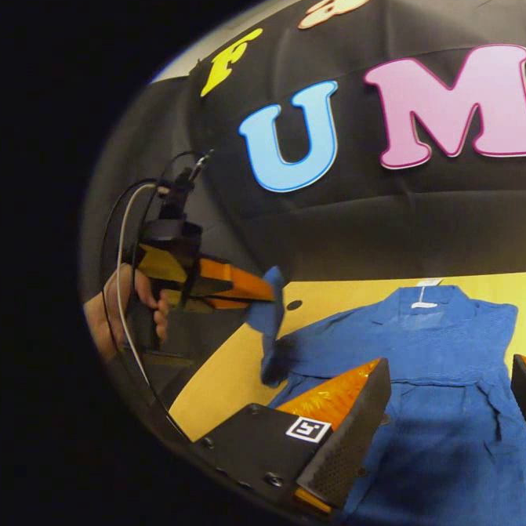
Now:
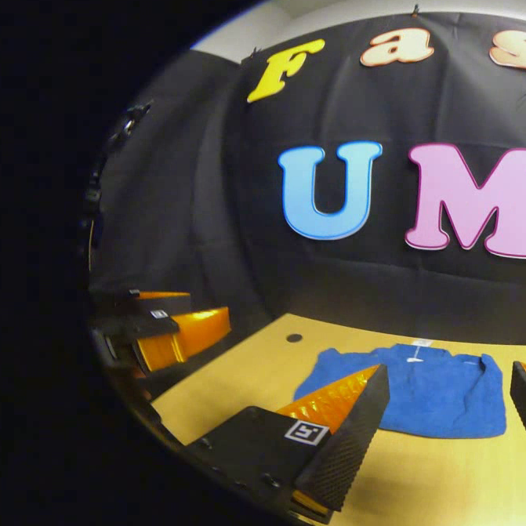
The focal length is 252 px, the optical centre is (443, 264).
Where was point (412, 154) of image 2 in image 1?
[368, 78]
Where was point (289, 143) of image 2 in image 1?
[245, 112]
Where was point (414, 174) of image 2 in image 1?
[374, 95]
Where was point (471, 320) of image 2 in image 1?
[484, 246]
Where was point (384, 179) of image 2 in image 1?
[345, 111]
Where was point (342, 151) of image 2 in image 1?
[296, 99]
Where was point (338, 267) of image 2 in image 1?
[322, 216]
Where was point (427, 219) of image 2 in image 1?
[400, 135]
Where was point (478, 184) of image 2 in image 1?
[448, 85]
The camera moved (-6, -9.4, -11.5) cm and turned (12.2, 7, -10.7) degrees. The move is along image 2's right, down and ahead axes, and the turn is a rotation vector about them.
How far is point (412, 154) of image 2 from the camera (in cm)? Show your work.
In image 1: (368, 78)
Lens distortion: too large to triangulate
Depth ≈ 58.5 cm
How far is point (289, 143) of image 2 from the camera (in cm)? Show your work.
In image 1: (245, 112)
Lens distortion: too large to triangulate
Depth ≈ 58.1 cm
